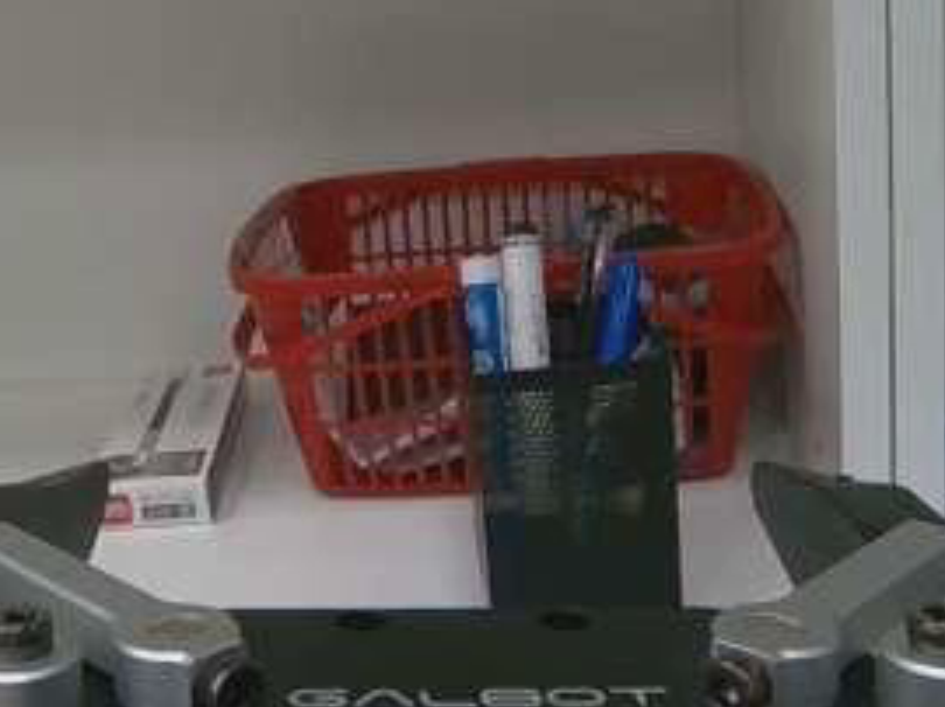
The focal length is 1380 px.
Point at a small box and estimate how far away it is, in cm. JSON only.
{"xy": [166, 453], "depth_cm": 65.9}
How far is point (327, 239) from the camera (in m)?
0.748
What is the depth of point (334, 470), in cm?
63.5
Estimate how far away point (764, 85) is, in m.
0.659
